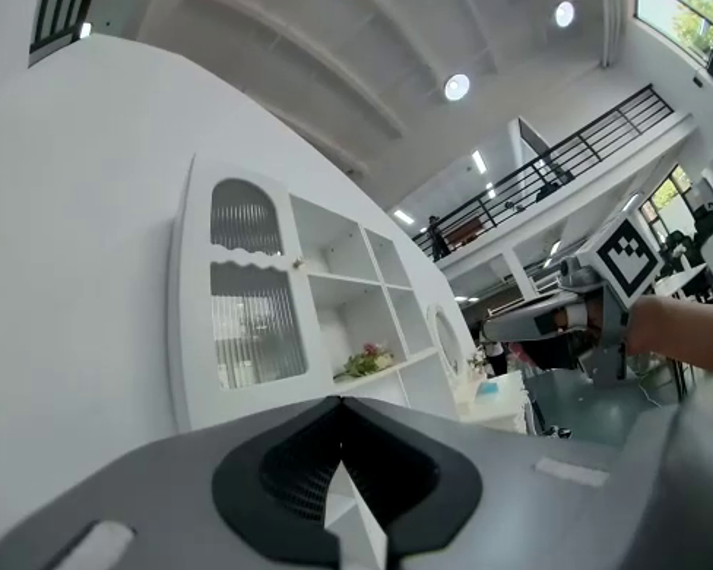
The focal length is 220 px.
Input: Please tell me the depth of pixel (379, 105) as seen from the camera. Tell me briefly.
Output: Estimated at 390.9 cm.
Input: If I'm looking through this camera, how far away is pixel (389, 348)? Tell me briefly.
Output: Somewhere near 79.0 cm.
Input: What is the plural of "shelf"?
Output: The plural of "shelf" is "shelves".
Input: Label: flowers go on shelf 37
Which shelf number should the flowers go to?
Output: The flowers should go on shelf 37.
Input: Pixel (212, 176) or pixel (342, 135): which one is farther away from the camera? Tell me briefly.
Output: Pixel (342, 135) sits farther back.
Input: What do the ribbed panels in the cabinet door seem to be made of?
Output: They seem to be made of ribbed glass.
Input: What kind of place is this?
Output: A large indoor room with an upper balcony
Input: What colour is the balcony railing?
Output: The balcony railing is black.
